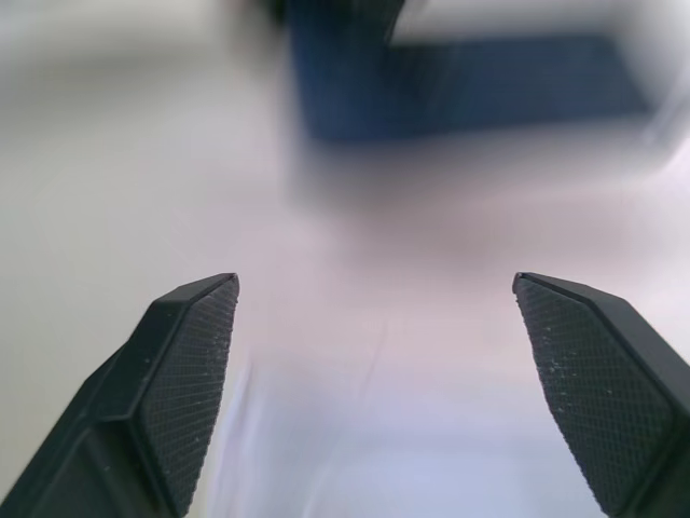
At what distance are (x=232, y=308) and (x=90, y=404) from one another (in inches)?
1.76

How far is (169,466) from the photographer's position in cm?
6.4

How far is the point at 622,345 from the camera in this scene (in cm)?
6.6

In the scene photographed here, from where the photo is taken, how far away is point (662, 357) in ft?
0.21

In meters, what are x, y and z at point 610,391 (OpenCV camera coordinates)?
(0.044, 0.021, 0.068)

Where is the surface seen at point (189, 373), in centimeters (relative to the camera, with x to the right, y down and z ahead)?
(-2.5, 1.9, 7.2)

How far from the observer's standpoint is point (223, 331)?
0.09m

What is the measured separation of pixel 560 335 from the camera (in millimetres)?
83

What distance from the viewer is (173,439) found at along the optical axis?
65 mm

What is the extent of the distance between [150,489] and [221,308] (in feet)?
0.12

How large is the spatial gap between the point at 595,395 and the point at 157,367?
0.234 ft

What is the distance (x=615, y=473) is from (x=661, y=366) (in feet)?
0.06

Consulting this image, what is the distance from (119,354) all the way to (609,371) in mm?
77

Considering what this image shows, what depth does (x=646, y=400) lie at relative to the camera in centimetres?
6.1

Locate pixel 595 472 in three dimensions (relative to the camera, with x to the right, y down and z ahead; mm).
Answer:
(42, 35, 70)

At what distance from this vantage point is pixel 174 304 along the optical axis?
0.07m

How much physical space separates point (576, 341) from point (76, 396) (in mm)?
82

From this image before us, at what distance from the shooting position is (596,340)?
0.07 metres
